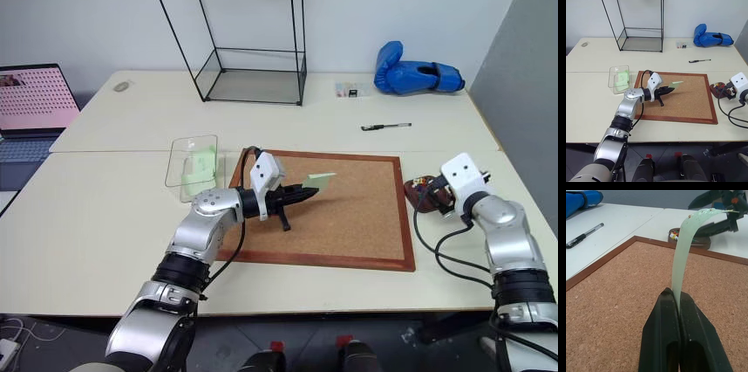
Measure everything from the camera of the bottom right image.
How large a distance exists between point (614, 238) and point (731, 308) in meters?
0.303

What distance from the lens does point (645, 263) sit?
0.249 meters

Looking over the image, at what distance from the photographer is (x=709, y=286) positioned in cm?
20.0

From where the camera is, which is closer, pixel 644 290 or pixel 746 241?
pixel 644 290

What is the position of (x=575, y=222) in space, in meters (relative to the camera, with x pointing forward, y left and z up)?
(0.459, 0.249, 0.178)

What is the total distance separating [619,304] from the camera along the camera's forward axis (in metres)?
0.181

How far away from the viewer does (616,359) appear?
132 millimetres

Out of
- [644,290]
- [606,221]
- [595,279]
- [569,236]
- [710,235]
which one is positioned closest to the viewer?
[644,290]

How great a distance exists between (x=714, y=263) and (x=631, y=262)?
0.138 meters

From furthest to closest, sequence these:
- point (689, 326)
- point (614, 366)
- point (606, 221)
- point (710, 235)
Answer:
point (606, 221)
point (710, 235)
point (614, 366)
point (689, 326)

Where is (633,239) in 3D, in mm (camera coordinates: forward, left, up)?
(320, 50, 89)

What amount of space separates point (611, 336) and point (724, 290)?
5.75 inches

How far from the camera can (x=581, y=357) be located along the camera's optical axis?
0.442ft

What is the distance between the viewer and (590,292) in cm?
20.0

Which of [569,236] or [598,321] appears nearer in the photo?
[598,321]

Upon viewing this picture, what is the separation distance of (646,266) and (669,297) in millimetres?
169

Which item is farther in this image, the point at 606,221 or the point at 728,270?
the point at 606,221

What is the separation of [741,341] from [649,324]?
117 mm

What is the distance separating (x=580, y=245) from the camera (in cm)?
33.9

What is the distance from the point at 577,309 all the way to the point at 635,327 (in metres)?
0.076

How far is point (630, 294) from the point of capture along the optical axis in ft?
0.634

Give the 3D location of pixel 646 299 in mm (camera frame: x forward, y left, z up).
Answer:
(186, 13, -23)

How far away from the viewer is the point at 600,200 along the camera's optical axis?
23.30 inches
